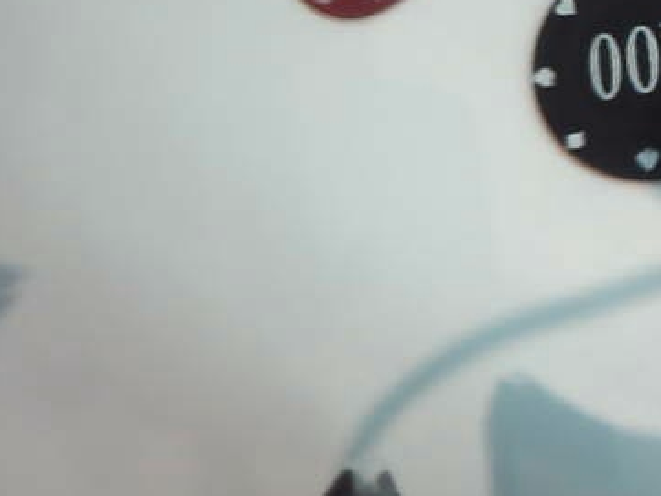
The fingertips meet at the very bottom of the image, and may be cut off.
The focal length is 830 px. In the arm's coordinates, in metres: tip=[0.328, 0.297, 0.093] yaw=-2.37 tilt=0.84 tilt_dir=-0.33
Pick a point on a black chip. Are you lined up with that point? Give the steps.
Black chip: pixel (652, 63)
Where the gripper would land, going straight down: (515, 423)
Gap right in the image ≈ 0.024 m
Gap up in the image ≈ 0.058 m
Image right, in the arm's axes = (cos(yaw), sin(yaw)) = (cos(-2.37), sin(-2.37)) = (-0.717, -0.697)
Image up, in the arm's axes = (-sin(yaw), cos(yaw)) = (0.697, -0.717)
Move = gap right * image right + gap up * image up = 0.024 * (-0.717, -0.697) + 0.058 * (0.697, -0.717) = (0.023, -0.058) m
New position = tip + move = (0.328, 0.297) + (0.023, -0.058) = (0.351, 0.239) m
Distance to move = sqrt(0.023^2 + (-0.058)^2) = 0.062 m
Lined up (within 0.02 m)? 0.062 >= 0.02, so no
